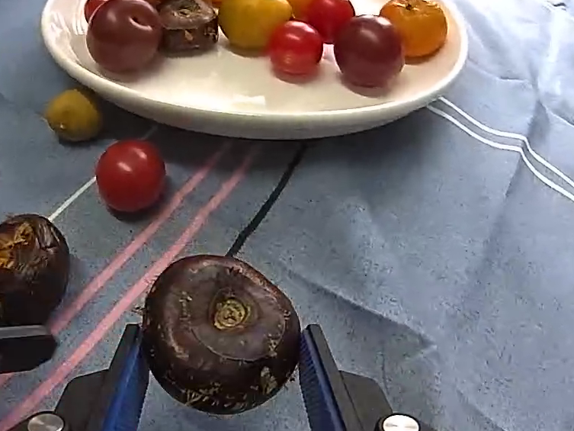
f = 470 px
Question: How wide is the red tomato at (130, 172) where the fingers would close on it? Tell me briefly.
Answer: Just about 2.8 cm.

Question: From this vantage point, how far off is the cloth at (554, 255)? Answer in a sentence.
Answer: It's about 17.9 cm away.

